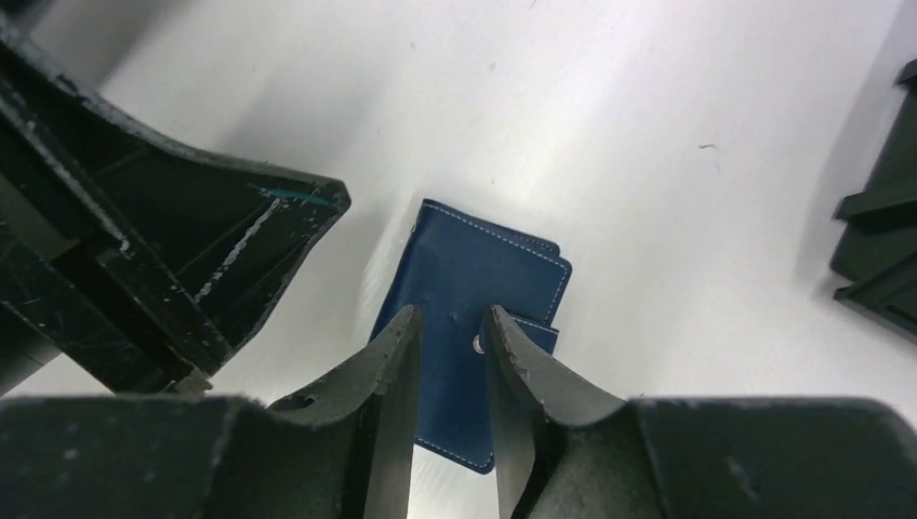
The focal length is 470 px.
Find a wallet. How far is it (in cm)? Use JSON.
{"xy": [476, 265], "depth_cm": 22.0}
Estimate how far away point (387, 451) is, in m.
0.081
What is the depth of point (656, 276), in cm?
24.2
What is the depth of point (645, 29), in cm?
25.6
